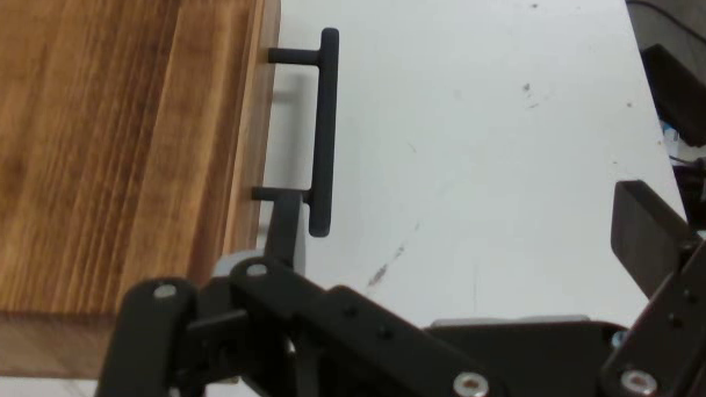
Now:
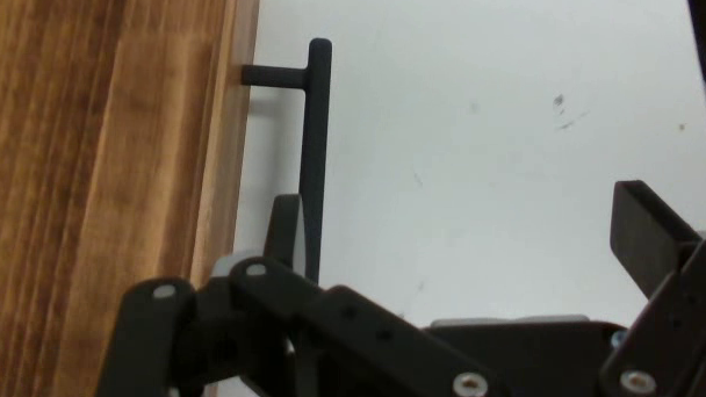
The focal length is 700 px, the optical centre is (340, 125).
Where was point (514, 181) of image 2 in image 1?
[493, 146]
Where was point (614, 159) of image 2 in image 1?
[575, 128]
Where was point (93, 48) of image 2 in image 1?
[160, 13]
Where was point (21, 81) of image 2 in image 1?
[107, 35]
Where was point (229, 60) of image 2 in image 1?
[260, 32]
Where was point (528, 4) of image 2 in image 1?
[498, 18]
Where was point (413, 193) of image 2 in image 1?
[410, 156]
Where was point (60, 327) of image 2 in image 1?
[139, 192]
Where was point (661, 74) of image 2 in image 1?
[609, 66]
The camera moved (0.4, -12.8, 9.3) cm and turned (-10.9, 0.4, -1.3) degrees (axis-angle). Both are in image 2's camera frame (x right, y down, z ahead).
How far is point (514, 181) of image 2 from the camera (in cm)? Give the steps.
In image 1: (493, 146)
Lens distortion: small
With the camera's turn undone = (493, 146) rotated by (10.9, -0.4, 1.3) degrees = (491, 15)
Disparity in y = 15 - 181 = -166 px
Pixels from centre = 15 - 125 = -110 px
Depth = (focal length * move down - pixels from centre * move ahead) / disparity = (700 * (-12.8) - (-110) * 9.3) / (-166) = (-8960 - (-1023)) / (-166) = -7937 / (-166) = 47.8 cm
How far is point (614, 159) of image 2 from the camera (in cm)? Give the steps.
In image 1: (575, 128)
Lens distortion: small
With the camera's turn undone = (575, 128) rotated by (10.9, -0.4, 1.3) degrees = (575, -1)
Disparity in y = -1 - 159 = -160 px
Pixels from centre = -1 - 125 = -126 px
Depth = (focal length * move down - pixels from centre * move ahead) / disparity = (700 * (-12.8) - (-126) * 9.3) / (-160) = (-8960 - (-1171.8)) / (-160) = -7788.2 / (-160) = 48.7 cm
